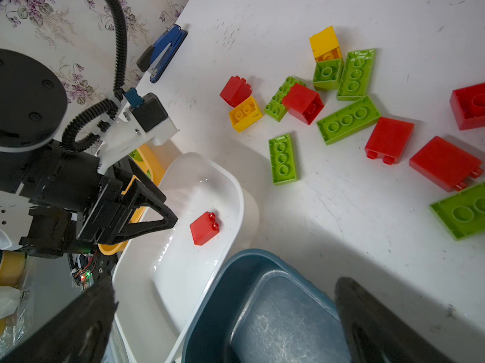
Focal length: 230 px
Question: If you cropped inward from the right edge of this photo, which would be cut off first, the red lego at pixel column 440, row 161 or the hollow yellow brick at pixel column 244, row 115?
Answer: the red lego

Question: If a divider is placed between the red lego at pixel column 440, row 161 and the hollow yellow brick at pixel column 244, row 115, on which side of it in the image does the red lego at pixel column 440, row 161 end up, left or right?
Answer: right

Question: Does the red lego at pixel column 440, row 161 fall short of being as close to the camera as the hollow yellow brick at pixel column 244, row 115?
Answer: no

